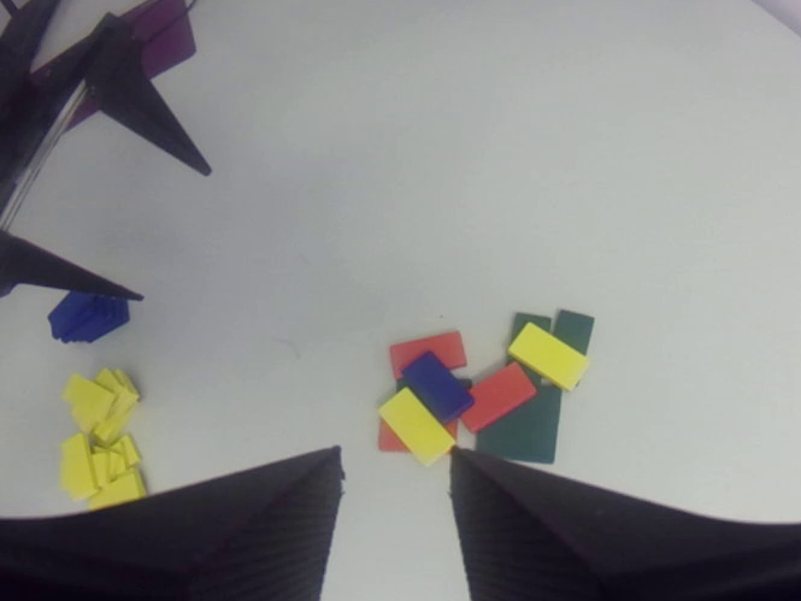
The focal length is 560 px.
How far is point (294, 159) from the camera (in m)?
0.417
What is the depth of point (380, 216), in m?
0.375
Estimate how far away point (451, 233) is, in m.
0.357
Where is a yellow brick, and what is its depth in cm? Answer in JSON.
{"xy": [539, 351], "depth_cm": 29.7}
